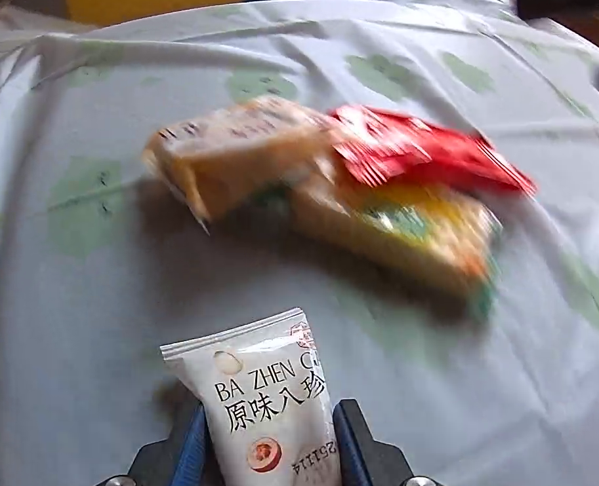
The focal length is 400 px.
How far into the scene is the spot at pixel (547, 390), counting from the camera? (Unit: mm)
136 mm
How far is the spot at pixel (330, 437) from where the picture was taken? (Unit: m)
0.103 m
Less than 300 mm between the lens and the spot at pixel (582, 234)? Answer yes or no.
yes
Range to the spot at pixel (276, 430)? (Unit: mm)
99 mm
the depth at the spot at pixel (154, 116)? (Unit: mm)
222 mm
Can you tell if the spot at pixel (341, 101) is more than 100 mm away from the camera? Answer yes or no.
yes
